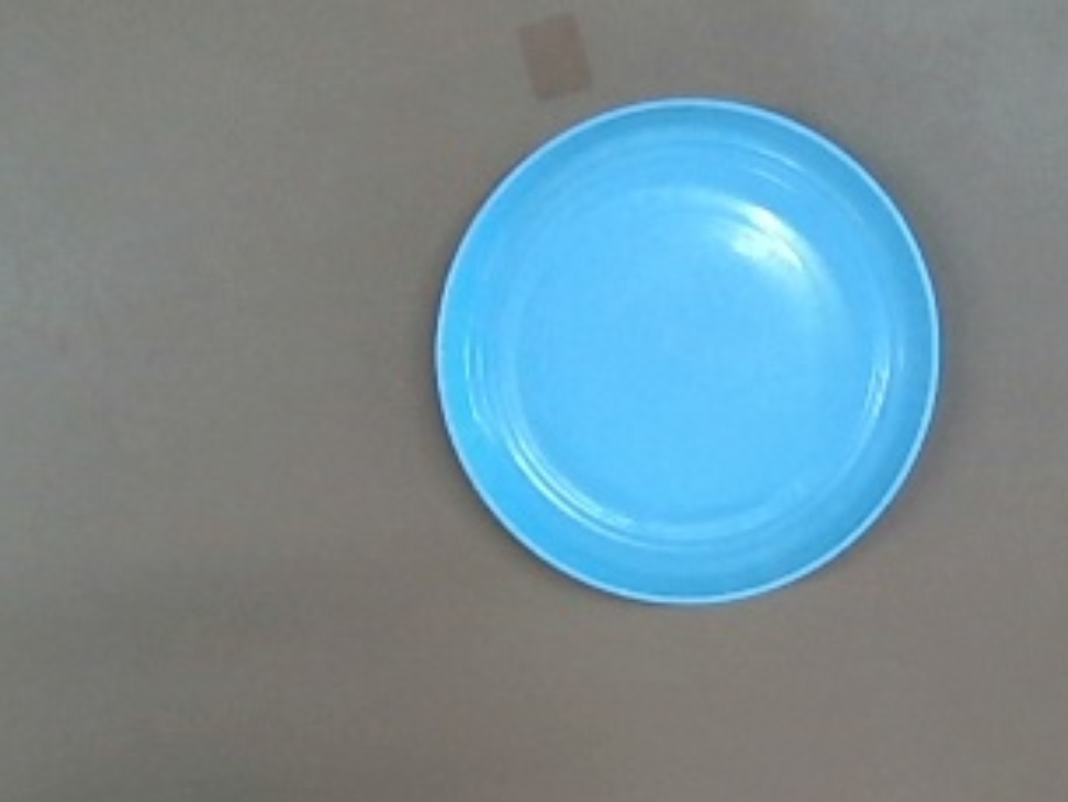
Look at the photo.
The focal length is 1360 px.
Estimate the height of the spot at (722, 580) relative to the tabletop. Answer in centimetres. 1.9 cm.
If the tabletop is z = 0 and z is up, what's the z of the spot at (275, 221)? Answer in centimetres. 0.0 cm.
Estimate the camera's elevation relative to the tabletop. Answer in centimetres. 56.1 cm.
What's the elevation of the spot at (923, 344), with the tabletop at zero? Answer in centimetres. 1.8 cm.
